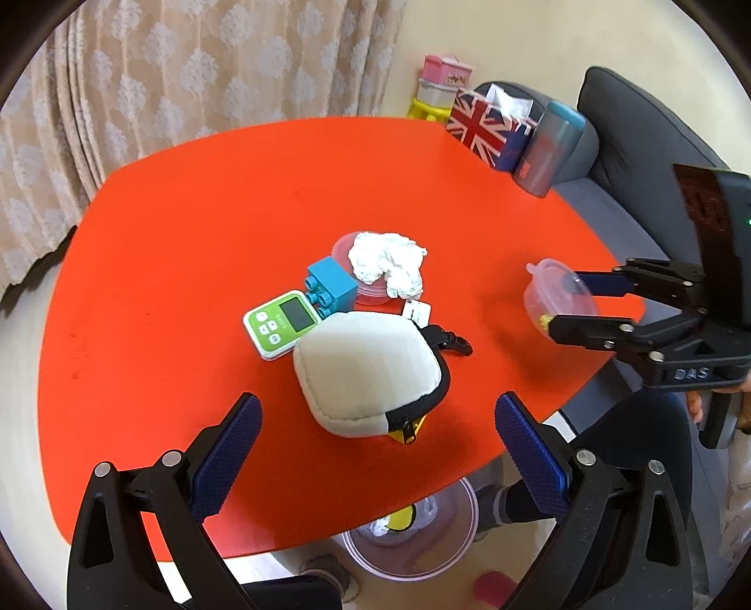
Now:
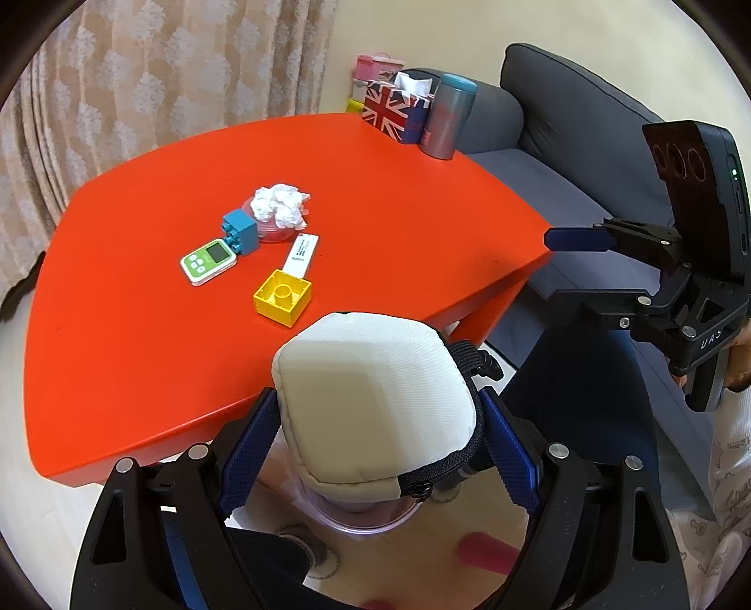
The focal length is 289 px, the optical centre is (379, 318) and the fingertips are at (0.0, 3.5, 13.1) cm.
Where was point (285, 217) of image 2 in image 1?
[402, 287]
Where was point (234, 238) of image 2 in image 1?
[325, 302]
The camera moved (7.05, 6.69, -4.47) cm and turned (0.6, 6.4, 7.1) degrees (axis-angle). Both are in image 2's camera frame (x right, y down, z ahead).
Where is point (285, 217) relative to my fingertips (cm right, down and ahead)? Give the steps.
Match in image 1: (402, 287)
Lens distortion: too large to triangulate
Depth by eye ≈ 22.4 cm
Right of the camera ≈ -7.9 cm
Down from the camera ≈ -8.5 cm
Offset = (right, down, depth) - fingertips = (-7.9, -8.5, 22.4) - (0.0, 3.5, 13.1) = (-7.9, -12.0, 9.3) cm
If I closed now, would that point be between the fingertips? no
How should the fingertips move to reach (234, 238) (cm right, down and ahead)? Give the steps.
Match in image 1: (325, 302)
Lens distortion: too large to triangulate
Depth by eye ≈ 22.1 cm
Right of the camera ≈ -12.6 cm
Down from the camera ≈ -6.9 cm
Offset = (right, down, depth) - fingertips = (-12.6, -6.9, 22.1) - (0.0, 3.5, 13.1) = (-12.6, -10.4, 9.0) cm
If I closed now, would that point be between the fingertips? no
